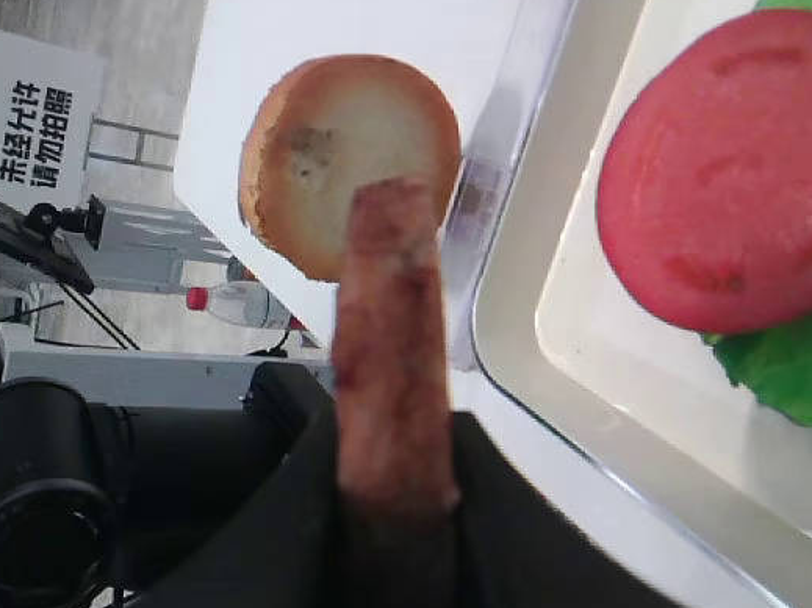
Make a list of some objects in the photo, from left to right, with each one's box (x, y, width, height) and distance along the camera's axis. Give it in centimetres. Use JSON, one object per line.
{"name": "plastic bottle", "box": [186, 280, 111, 50], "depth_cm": 110.9}
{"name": "bread bun", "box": [239, 55, 221, 226], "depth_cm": 29.6}

